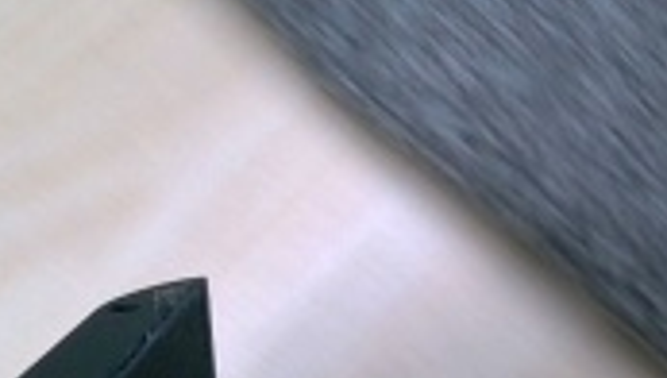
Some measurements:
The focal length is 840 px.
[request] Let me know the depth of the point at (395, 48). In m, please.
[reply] 0.166m
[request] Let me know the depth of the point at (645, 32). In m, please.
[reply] 0.152m
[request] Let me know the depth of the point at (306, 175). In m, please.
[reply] 0.157m
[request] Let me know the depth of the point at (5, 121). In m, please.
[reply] 0.183m
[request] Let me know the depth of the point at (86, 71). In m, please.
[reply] 0.184m
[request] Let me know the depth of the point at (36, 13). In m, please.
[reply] 0.196m
